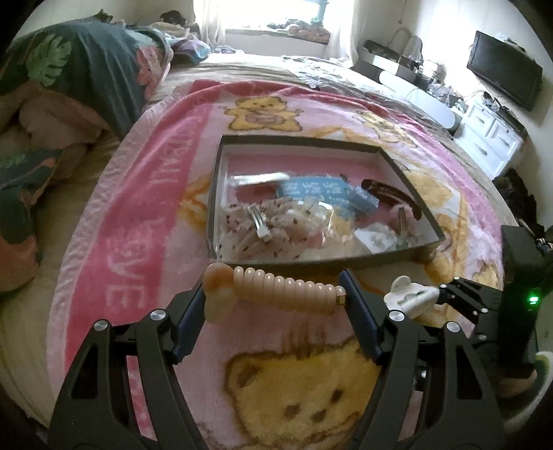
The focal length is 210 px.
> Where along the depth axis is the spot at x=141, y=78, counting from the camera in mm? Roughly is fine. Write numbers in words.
Two hundred ninety-six millimetres
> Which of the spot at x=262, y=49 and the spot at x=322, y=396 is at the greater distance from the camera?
The spot at x=262, y=49
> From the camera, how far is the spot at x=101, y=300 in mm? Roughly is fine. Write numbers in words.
One hundred fifty-five millimetres
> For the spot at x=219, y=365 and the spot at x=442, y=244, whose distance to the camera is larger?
The spot at x=442, y=244
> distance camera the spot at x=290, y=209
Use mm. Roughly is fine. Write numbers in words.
Two hundred thirty-four millimetres
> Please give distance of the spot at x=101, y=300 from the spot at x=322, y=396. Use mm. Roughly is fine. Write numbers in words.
Two hundred thirty-three millimetres
